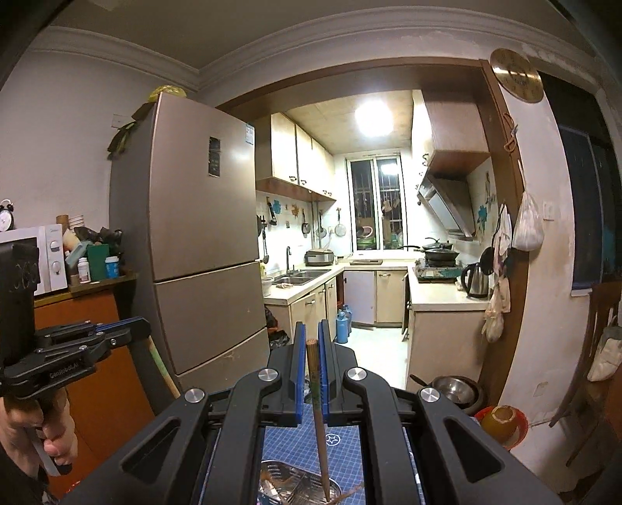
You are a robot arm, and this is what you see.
Next, the distance between the metal bowl near column 459, row 390 and the tall fridge near column 202, row 241.
Options: 670 mm | 1584 mm | 1030 mm
1584 mm

Check the photo: how much farther is the metal bowl near column 459, row 390 than the tall fridge near column 202, row 241?
Options: 467 mm | 249 mm
249 mm

Which is farther away in this picture, the spot at pixel column 375, row 295 or the spot at pixel column 317, row 245?
Options: the spot at pixel column 317, row 245 | the spot at pixel column 375, row 295
the spot at pixel column 317, row 245

Find the distance between the spot at pixel column 315, row 181 and the camera.
Options: 1164 mm | 2513 mm | 5428 mm | 539 mm
2513 mm

From the camera's point of view, is the spot at pixel column 112, row 228 or the spot at pixel column 362, row 192 farther away?
Options: the spot at pixel column 112, row 228 | the spot at pixel column 362, row 192
the spot at pixel column 362, row 192

